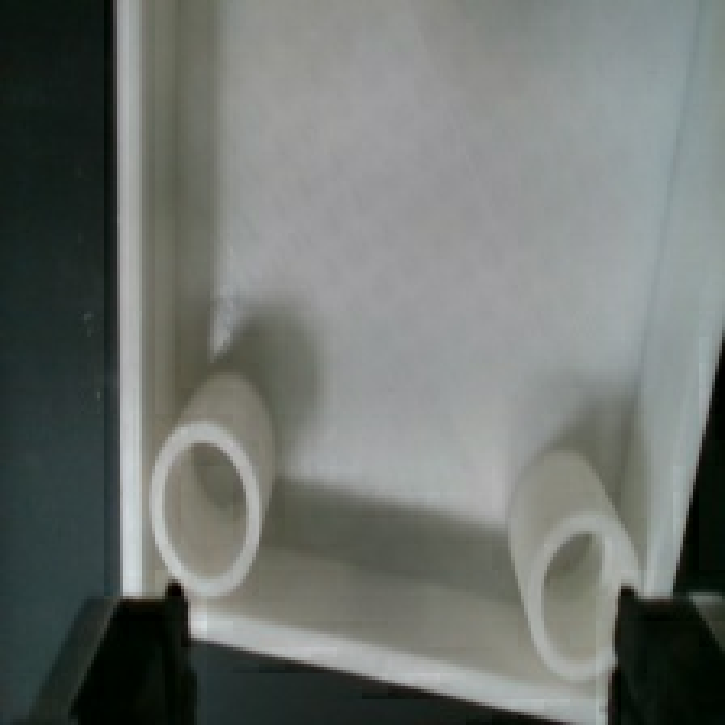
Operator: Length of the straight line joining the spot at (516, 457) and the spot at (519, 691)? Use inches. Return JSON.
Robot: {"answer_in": 1.6}
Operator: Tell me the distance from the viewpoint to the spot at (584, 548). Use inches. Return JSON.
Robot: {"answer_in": 6.9}
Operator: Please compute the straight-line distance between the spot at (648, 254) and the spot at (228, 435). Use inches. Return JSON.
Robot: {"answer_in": 5.2}
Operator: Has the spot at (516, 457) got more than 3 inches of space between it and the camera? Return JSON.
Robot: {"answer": true}
